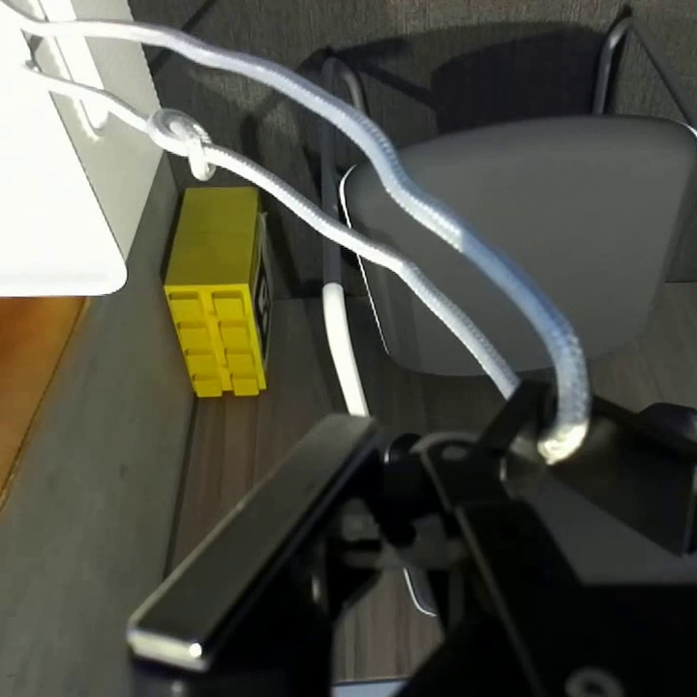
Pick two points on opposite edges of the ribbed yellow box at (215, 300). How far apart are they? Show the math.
Real size ≈ 42.5 cm
Edge pixels: (211, 187), (220, 396)
Size in pixels = √((220 - 211)² + (396 - 187)²) = 209 px
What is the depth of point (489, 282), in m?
1.072
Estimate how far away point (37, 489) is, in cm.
78.7
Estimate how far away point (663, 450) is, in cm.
13.7
